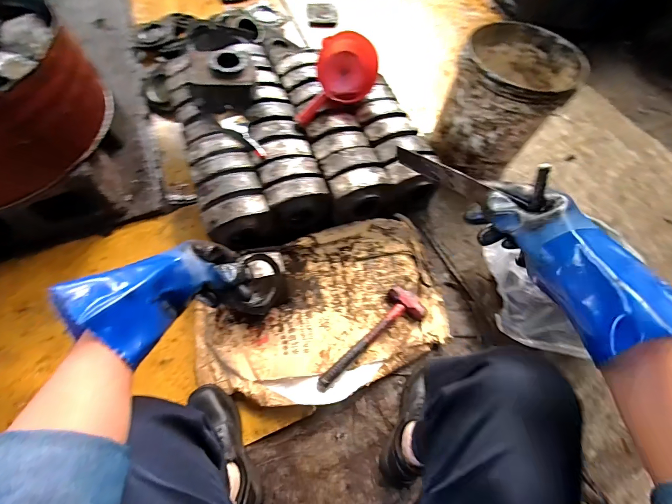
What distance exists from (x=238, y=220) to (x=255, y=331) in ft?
0.904

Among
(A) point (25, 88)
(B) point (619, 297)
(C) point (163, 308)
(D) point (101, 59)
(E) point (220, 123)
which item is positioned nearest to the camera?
(B) point (619, 297)

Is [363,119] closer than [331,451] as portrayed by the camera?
No

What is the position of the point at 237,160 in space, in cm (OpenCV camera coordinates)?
(-25.2, -23.4, 81.1)

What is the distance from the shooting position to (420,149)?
2.848 ft

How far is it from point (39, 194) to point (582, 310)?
3.493 ft

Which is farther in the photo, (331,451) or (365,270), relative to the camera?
(365,270)

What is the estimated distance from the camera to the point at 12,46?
616mm

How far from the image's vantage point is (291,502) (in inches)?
25.54

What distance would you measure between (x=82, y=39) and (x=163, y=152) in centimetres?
66.9

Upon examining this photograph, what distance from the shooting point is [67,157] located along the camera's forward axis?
0.727 m

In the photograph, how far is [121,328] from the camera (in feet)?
1.020

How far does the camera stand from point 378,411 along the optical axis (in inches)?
28.79

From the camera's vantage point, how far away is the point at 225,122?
2.699 ft

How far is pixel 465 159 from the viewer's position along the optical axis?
3.063 feet

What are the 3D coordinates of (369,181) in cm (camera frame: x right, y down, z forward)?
(8.4, -17.8, 80.7)

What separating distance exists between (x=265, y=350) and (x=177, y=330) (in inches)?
9.52

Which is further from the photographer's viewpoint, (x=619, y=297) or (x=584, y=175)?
(x=584, y=175)

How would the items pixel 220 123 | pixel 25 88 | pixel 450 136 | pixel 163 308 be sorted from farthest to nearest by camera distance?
pixel 450 136, pixel 220 123, pixel 25 88, pixel 163 308

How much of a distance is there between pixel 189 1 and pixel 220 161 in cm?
100.9

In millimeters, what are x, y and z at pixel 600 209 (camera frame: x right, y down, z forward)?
(800, -129, 969)

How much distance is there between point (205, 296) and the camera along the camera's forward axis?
1.482 ft

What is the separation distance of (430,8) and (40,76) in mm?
1502
